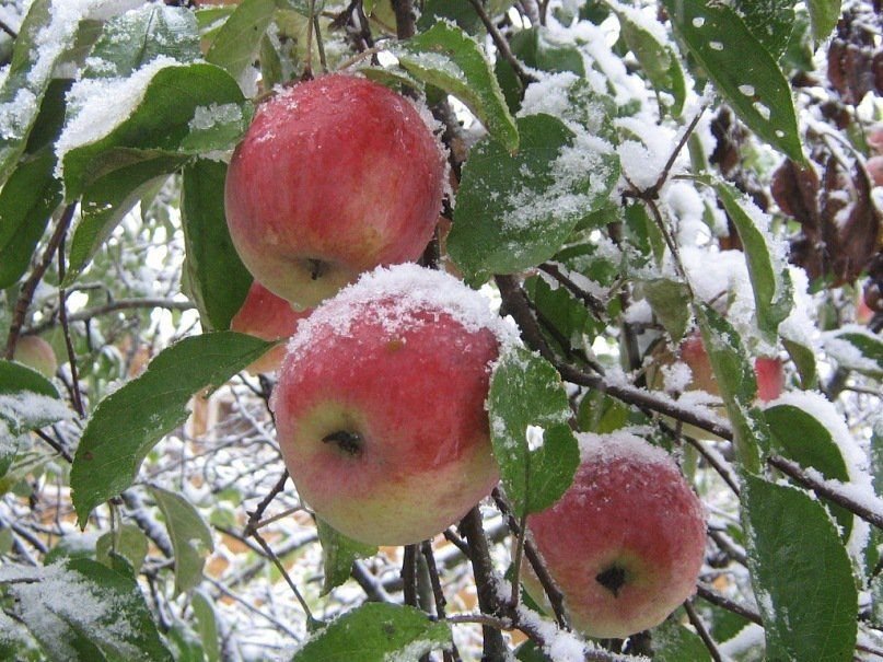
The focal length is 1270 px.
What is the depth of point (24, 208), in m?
0.418
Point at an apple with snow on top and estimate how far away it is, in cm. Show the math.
Location: (392, 404)
Edge pixels: (368, 542), (414, 266)
Span in pixels = √((414 − 368)² + (542 − 266)²) = 280 px
True span ≈ 7.6 cm
Distance = focal length × true span ÷ span in pixels = 1270 × 7.6 ÷ 280 = 34.5 cm
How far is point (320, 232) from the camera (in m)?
0.354
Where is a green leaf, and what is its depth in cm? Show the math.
Location: (151, 413)
Edge pixels: (72, 487), (241, 334)
Span in pixels = √((241 − 72)² + (487 − 334)²) = 228 px
True span ≈ 6.7 cm
Distance = focal length × true span ÷ span in pixels = 1270 × 6.7 ÷ 228 = 37.3 cm
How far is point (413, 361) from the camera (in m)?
0.337
